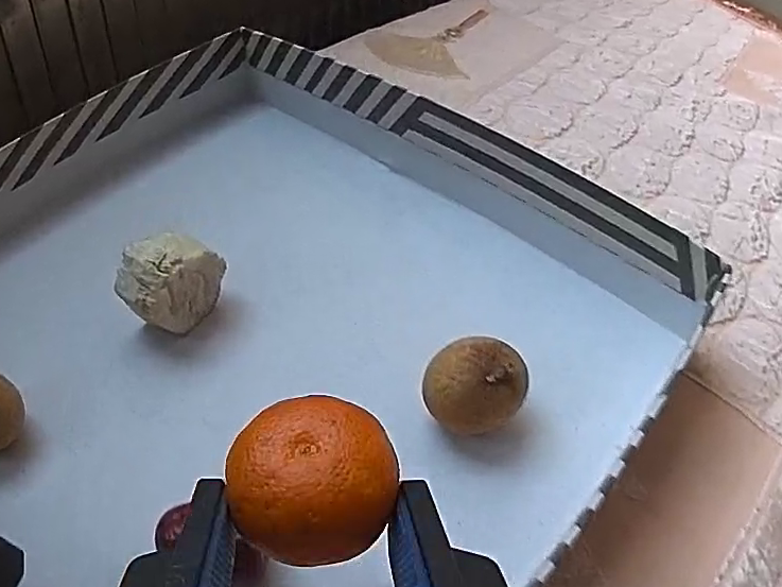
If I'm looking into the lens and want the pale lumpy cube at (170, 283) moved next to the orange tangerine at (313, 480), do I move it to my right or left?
left
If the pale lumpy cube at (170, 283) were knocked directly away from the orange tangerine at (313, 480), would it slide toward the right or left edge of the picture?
left
